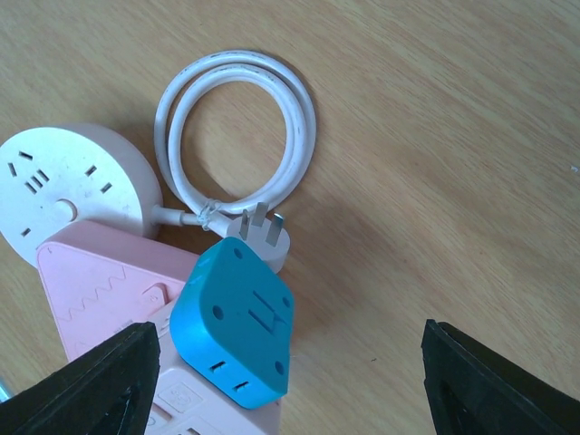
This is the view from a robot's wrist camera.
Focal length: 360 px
> If the image were cropped to keep only x >= width / 2, would the white round socket be cut out?
A) yes
B) no
A
> Turn this picture upside down. Is the white round socket then on the right or left of the blue plug block near column 235, row 326?
A) left
B) right
B
> For someone standing opposite the camera and facing it, is the pink triangular power strip to their left or right of the blue plug block near column 235, row 326?
A) right
B) left
A
> With y measured downward from the top of the image, whose center has the higher y number, the blue plug block near column 235, row 326 or the white round socket?
A) the blue plug block
B) the white round socket
A
> Would a depth camera at this viewpoint give the blue plug block near column 235, row 326 a lesser depth reading than the white round socket?
A) yes
B) no
A
